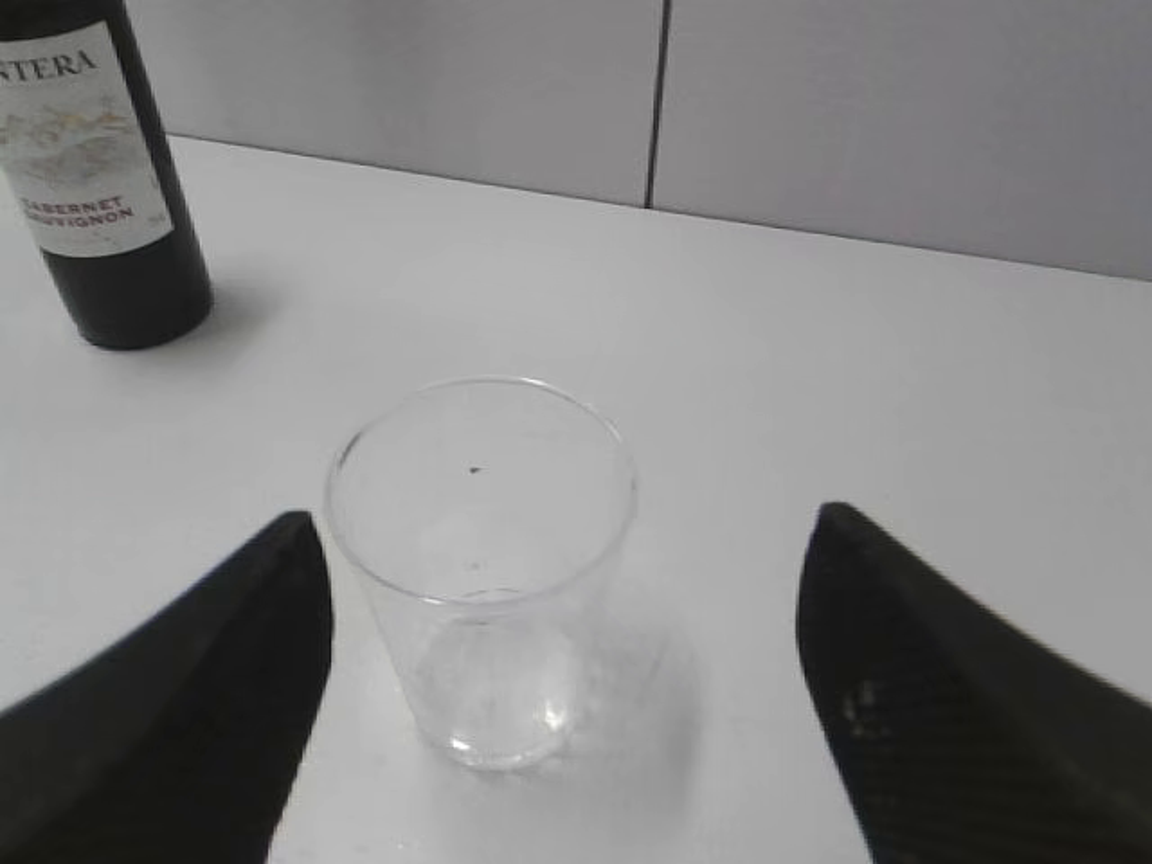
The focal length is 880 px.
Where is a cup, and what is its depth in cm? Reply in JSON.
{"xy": [445, 481], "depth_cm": 25.8}
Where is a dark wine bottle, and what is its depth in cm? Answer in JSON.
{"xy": [85, 161], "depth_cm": 32.8}
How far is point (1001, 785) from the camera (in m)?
0.072
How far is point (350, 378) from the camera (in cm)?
36.9
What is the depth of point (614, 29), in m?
0.428
